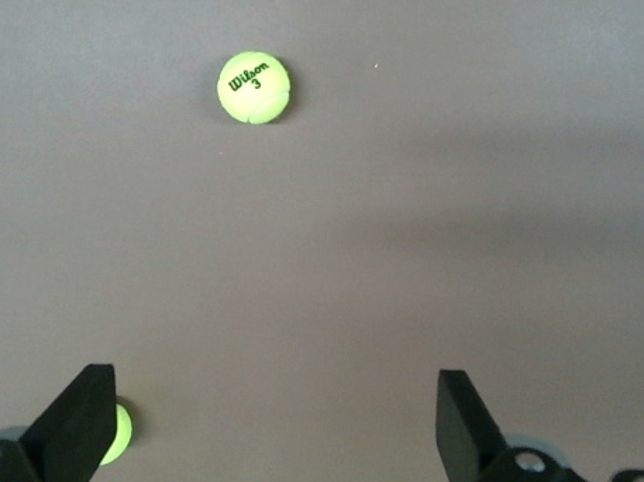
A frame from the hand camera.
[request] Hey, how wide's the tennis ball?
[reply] 0.070 m
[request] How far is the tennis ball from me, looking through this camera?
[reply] 0.497 m
